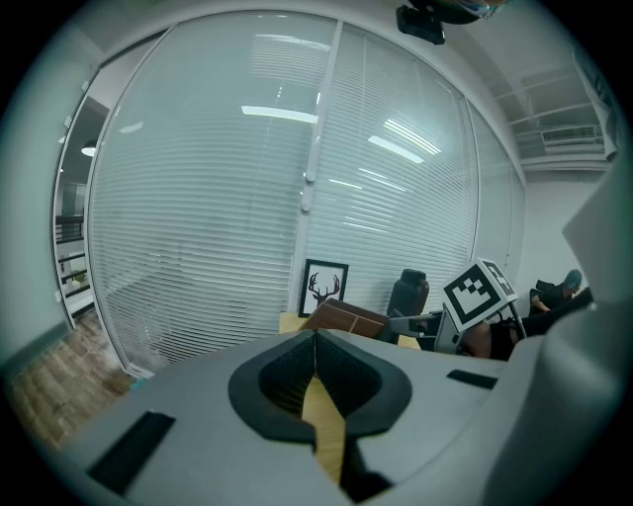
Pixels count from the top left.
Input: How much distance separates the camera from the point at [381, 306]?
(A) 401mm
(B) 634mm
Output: (B) 634mm
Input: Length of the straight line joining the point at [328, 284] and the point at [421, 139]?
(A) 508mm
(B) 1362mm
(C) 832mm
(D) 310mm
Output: (C) 832mm
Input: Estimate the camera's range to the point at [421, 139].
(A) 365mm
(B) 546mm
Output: (B) 546mm
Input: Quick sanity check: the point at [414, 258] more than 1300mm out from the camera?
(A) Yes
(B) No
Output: (B) No
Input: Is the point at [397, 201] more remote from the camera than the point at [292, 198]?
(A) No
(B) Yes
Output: (B) Yes
